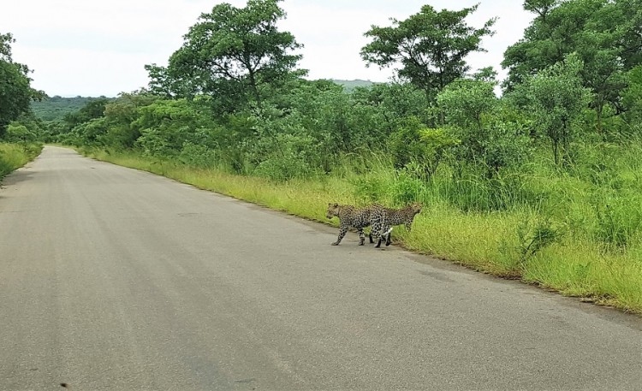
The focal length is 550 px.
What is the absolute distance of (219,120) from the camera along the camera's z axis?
2611cm

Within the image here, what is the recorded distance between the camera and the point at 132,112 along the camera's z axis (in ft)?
145

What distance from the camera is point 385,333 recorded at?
496 centimetres

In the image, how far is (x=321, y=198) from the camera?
1361 cm

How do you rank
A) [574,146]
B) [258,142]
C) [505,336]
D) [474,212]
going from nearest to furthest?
[505,336] → [474,212] → [574,146] → [258,142]

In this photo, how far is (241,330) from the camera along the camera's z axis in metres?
5.13

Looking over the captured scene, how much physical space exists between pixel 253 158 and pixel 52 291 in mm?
15292

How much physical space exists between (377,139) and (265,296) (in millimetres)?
12416

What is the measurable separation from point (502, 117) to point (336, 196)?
4.32 m

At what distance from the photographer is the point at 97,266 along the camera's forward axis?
26.1ft

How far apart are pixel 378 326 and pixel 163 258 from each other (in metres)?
4.42

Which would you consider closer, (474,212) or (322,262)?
(322,262)

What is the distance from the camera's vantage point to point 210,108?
27344 mm

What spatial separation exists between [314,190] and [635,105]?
1060cm

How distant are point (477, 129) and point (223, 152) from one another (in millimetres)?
13764

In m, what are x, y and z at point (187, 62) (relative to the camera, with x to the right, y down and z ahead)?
(-6.38, -6.40, 26.25)

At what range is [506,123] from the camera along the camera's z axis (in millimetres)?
11945

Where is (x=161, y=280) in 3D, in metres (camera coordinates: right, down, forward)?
(-2.08, 1.10, 7.12)

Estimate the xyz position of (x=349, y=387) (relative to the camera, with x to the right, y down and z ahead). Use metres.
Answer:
(0.20, 1.37, 3.91)

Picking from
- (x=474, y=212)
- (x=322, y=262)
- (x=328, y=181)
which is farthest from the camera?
(x=328, y=181)

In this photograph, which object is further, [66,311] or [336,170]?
[336,170]

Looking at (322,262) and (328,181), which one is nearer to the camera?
(322,262)

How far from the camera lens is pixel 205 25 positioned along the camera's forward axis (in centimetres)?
2609
